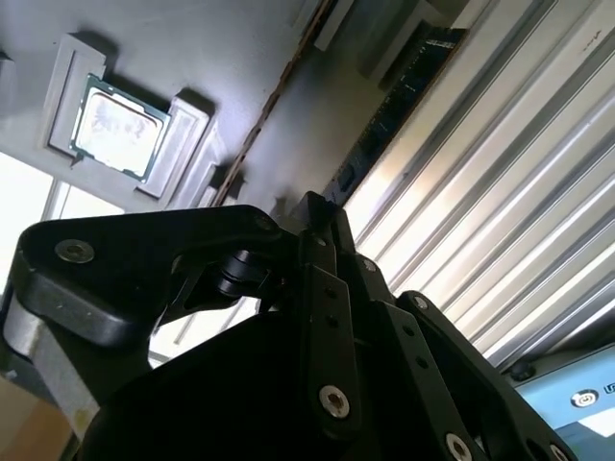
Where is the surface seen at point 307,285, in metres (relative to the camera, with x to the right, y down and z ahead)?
(0.000, 0.013, 0.090)

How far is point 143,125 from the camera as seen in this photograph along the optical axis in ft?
0.557

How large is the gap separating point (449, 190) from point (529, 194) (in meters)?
0.047

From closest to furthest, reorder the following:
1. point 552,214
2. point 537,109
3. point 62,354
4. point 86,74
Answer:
1. point 62,354
2. point 86,74
3. point 537,109
4. point 552,214

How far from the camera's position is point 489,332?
0.267 meters

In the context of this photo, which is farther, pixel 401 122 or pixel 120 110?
pixel 120 110

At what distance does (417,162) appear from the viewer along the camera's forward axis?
203mm

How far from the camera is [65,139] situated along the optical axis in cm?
17.5

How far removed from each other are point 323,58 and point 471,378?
141 mm

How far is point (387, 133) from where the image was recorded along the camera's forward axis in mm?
132

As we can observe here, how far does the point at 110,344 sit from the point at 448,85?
0.592ft

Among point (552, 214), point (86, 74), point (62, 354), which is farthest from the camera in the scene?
point (552, 214)

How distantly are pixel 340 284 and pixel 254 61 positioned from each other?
11.9 cm

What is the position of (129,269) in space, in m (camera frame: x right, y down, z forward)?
(-0.035, 0.008, 0.075)

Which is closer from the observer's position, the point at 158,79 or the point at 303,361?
the point at 303,361

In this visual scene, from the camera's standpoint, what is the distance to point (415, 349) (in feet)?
0.273

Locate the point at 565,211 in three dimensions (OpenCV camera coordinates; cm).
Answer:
(15.1, -1.1, 22.0)

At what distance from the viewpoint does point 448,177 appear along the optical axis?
20.8cm

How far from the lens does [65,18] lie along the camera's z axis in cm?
15.8

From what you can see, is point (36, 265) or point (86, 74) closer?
point (36, 265)

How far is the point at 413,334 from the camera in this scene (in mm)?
89

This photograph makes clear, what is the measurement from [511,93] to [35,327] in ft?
0.688
